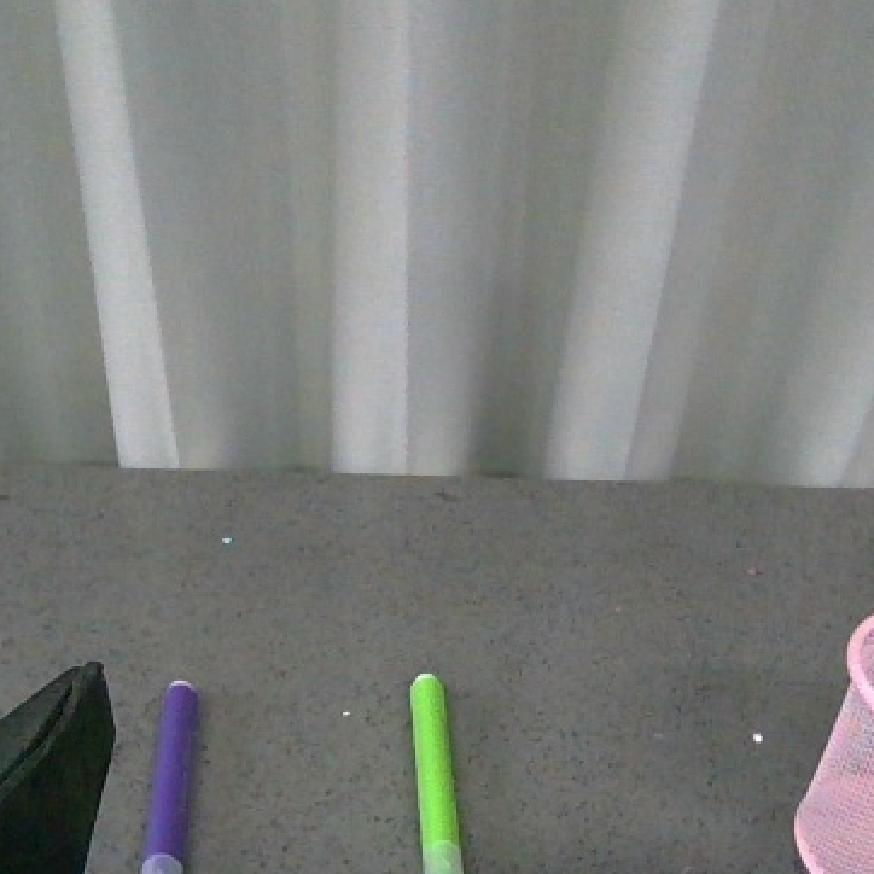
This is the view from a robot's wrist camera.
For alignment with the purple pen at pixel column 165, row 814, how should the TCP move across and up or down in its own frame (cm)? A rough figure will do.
Left: 11 cm / down: 24 cm
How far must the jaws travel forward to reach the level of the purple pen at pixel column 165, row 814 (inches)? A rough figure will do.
8 in
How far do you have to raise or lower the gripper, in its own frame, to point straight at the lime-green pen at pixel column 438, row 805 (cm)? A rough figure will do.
Down: 24 cm
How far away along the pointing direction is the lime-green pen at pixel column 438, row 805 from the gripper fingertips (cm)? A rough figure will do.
21 cm
